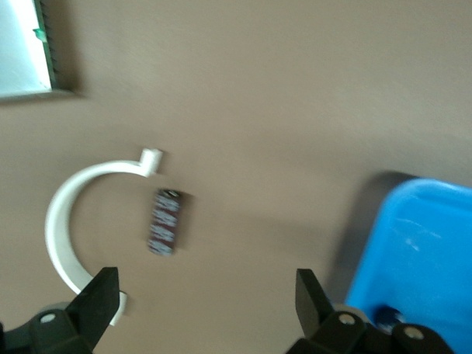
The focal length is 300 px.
Question: A tight bounding box around the dark terminal strip must grow to also include the white curved bracket. Which side edge has to be pushed outward, the left or right one?
Answer: left

Question: Approaching the dark terminal strip to sweep it over to the white curved bracket: come at it from the left or right, in camera terms?
Answer: right

